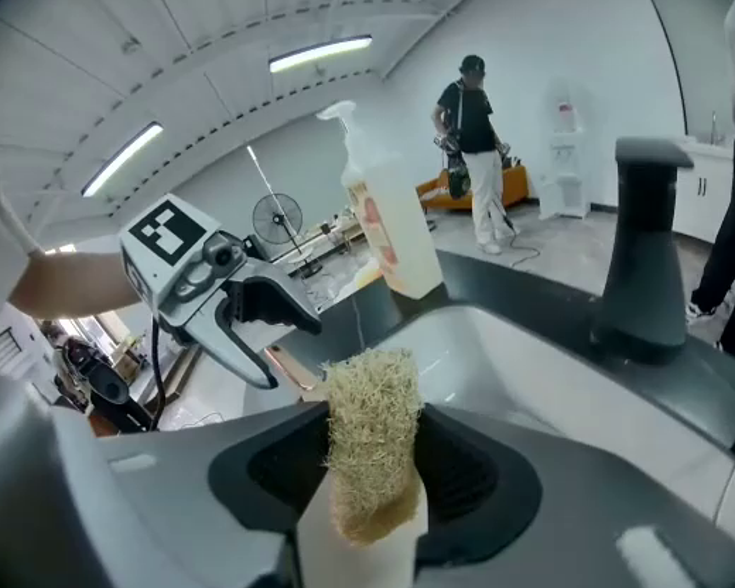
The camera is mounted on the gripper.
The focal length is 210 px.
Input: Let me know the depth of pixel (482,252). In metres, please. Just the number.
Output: 1.87
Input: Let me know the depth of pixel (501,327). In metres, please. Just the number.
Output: 0.24
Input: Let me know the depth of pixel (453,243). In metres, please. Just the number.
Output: 2.25
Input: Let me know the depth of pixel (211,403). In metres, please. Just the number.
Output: 1.79
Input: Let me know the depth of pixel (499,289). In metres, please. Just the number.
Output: 0.27
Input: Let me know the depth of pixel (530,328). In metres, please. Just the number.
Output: 0.20
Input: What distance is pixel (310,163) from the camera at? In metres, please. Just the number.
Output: 3.46
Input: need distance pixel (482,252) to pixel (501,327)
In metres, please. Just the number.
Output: 1.93
